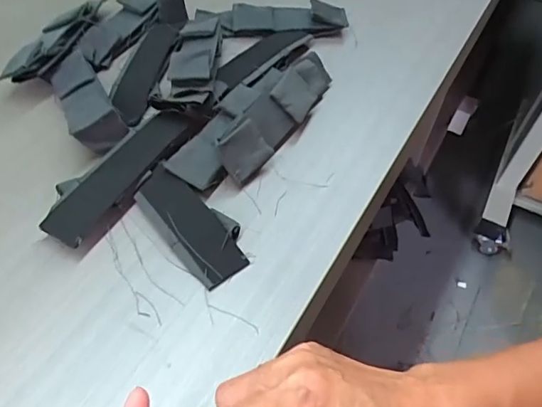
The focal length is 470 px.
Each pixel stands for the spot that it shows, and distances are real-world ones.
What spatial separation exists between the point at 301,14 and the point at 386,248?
577 mm

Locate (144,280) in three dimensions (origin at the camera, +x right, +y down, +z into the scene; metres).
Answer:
(-0.105, 0.064, 0.388)

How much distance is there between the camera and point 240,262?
0.40 metres

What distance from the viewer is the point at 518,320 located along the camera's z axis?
1.14m

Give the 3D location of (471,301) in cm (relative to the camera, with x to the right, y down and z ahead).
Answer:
(50.7, 24.8, 118.7)

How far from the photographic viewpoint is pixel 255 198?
0.45m

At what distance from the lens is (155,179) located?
0.44m

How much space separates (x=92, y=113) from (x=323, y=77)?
254mm

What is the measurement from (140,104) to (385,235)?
65.5cm

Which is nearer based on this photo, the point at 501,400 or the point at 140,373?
the point at 501,400

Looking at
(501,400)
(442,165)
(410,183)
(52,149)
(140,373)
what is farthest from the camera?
(442,165)

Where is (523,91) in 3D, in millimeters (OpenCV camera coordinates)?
(733, -326, 1361)

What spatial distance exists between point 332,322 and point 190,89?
779 mm

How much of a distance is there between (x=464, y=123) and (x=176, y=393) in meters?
1.22

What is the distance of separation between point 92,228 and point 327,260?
20.8 centimetres

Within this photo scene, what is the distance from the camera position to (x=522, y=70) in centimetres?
130.0

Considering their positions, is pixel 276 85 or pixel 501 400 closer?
pixel 501 400

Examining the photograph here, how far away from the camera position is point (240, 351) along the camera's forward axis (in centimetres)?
35.9

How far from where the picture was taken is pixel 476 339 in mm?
1103

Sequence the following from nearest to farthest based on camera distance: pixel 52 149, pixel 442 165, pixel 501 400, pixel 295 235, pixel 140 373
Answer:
pixel 501 400 < pixel 140 373 < pixel 295 235 < pixel 52 149 < pixel 442 165

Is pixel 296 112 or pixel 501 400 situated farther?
pixel 296 112

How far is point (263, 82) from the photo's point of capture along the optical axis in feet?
1.77

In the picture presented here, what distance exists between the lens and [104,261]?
39.9cm
